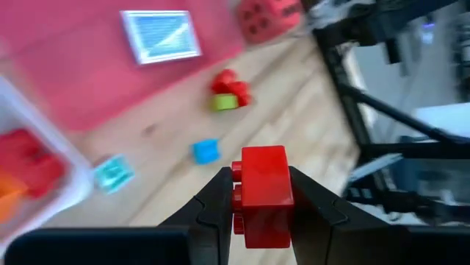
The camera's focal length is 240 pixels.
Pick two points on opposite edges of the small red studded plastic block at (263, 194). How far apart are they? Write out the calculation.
True size ≈ 4.1 cm
Edge pixels: (263, 146), (263, 247)
Apparent size = 247 - 146 = 101 px
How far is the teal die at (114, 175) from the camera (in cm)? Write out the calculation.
True size ≈ 3.4 cm
Edge pixels: (105, 162), (122, 187)
Apparent size = √((122 - 105)² + (187 - 162)²) = 30 px
Distance from the camera = focal length · true size / apparent size = 240 · 3.4 / 30 = 27.2 cm
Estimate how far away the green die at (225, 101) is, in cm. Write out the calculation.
True size ≈ 4.0 cm
Edge pixels: (212, 103), (237, 100)
Apparent size = √((237 - 212)² + (103 - 100)²) = 25 px
Distance from the camera = focal length · true size / apparent size = 240 · 4.0 / 25 = 38.4 cm
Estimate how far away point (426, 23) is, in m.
1.126
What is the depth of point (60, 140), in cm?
25.3
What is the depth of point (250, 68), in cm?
44.7
